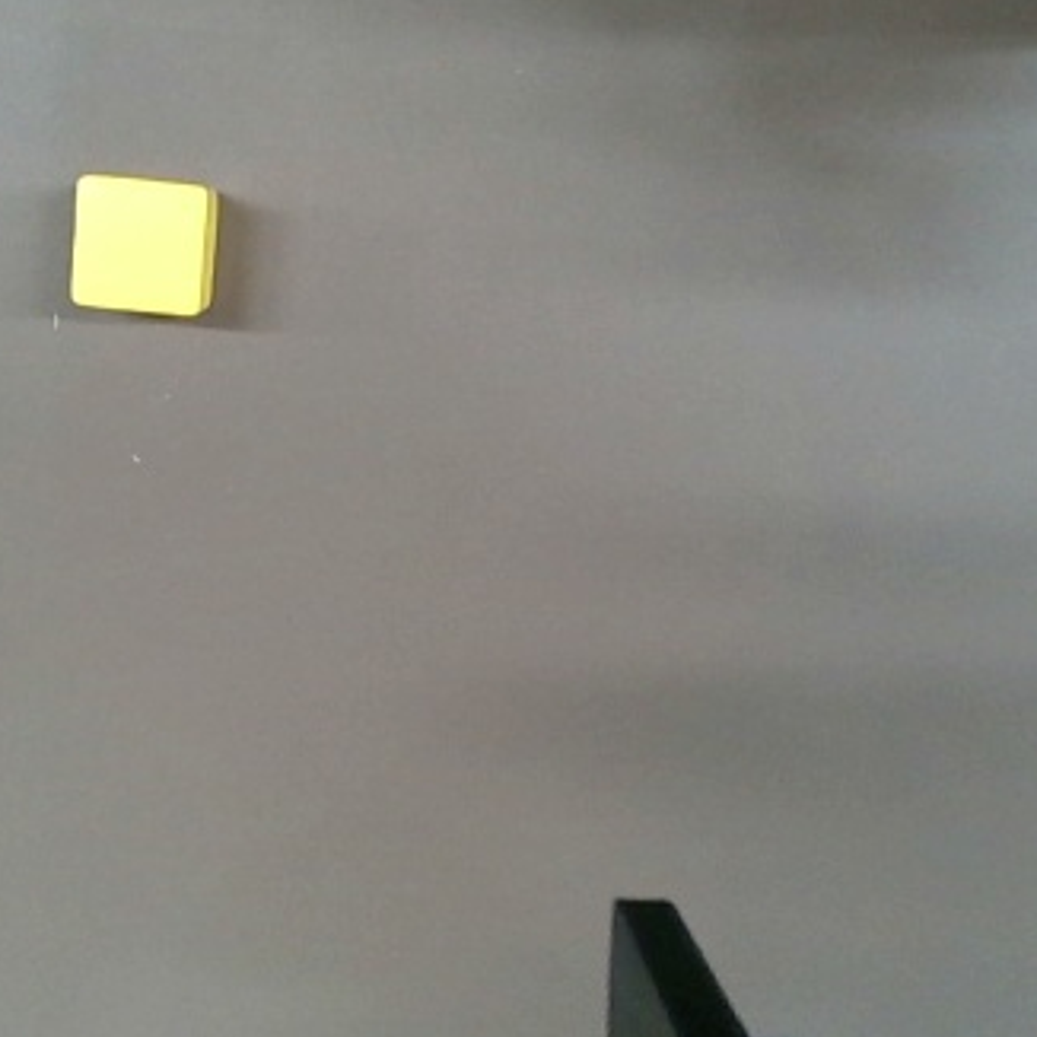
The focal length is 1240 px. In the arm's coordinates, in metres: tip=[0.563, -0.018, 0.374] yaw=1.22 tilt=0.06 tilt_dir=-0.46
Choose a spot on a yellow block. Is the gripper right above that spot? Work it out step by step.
Yellow block: pixel (138, 230)
Spot straight below the gripper: (313, 472)
Offset right in the image ~ -0.064 m
Offset up in the image ~ 0.102 m
Image right, in the arm's axes = (cos(yaw), sin(yaw)) = (cos(1.22), sin(1.22)) = (0.344, 0.939)
Image up, in the arm's axes = (-sin(yaw), cos(yaw)) = (-0.939, 0.344)
Move = offset right * image right + offset up * image up = -0.064 * (0.344, 0.939) + 0.102 * (-0.939, 0.344) = (-0.118, -0.025) m
Target = tip + move = (0.563, -0.018) + (-0.118, -0.025) = (0.445, -0.043) m
Length of the move = sqrt((-0.118)**2 + (-0.025)**2) = 0.121 m
Lined up (within 0.02 m)? 0.121 >= 0.02, so no
